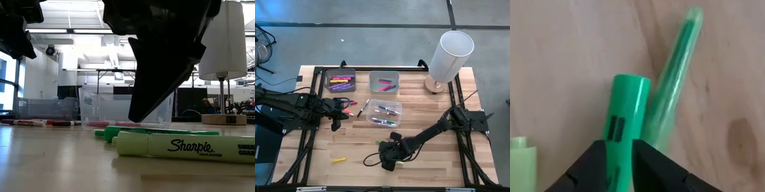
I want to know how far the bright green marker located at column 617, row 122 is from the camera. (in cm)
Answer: 12cm
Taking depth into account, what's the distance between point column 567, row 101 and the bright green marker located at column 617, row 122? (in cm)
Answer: 3cm
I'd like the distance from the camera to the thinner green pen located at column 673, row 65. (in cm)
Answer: 14cm
